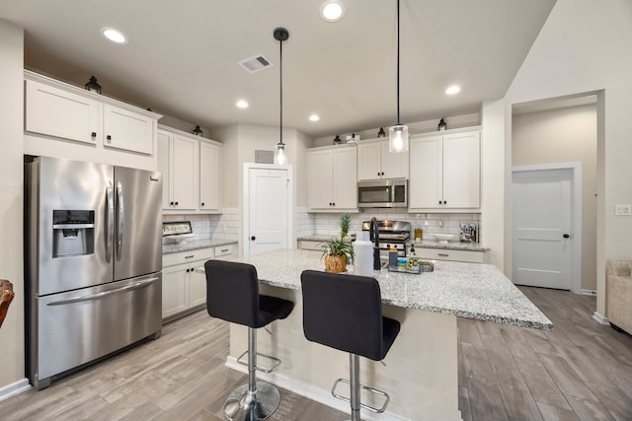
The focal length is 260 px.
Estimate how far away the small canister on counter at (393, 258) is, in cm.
180.4
